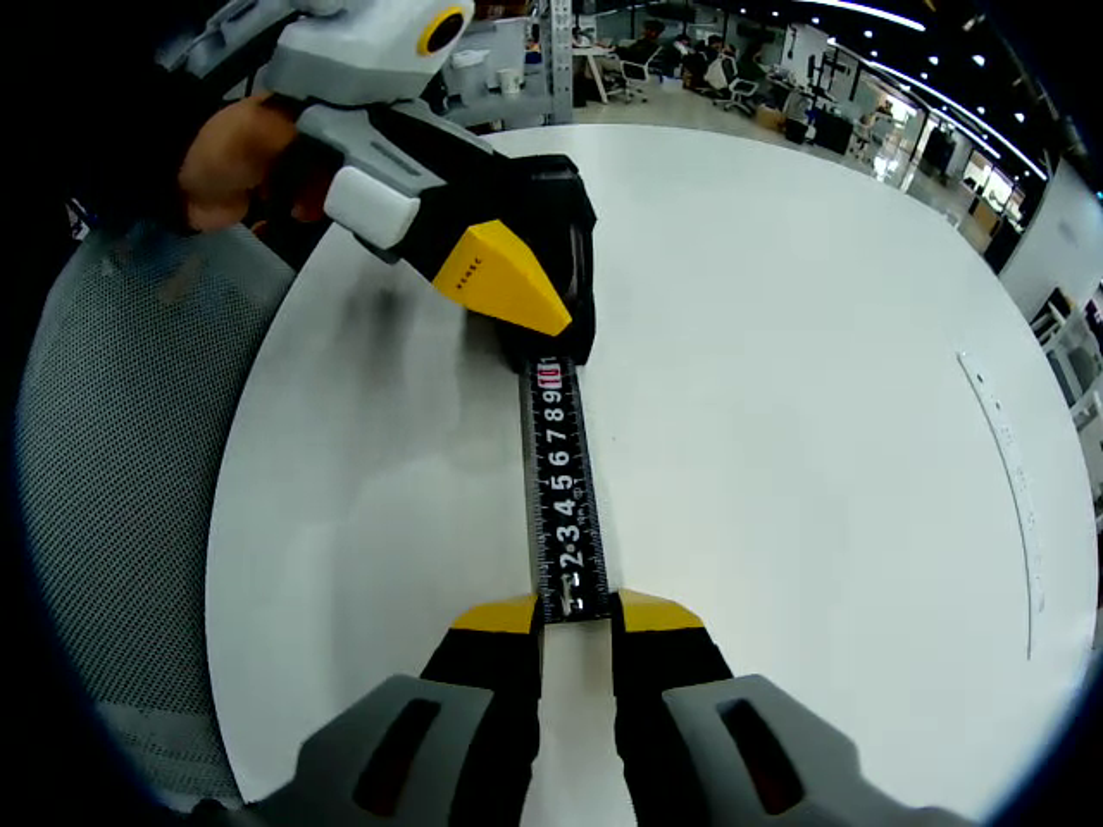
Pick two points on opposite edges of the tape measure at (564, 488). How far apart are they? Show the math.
True span ≈ 2.3 cm
Edge pixels: (528, 493), (591, 485)
Span in pixels = sqrt((591 - 528)^2 + (493 - 485)^2) = 64 px
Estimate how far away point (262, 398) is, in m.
0.176
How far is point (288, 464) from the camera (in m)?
0.154
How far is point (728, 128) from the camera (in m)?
2.417
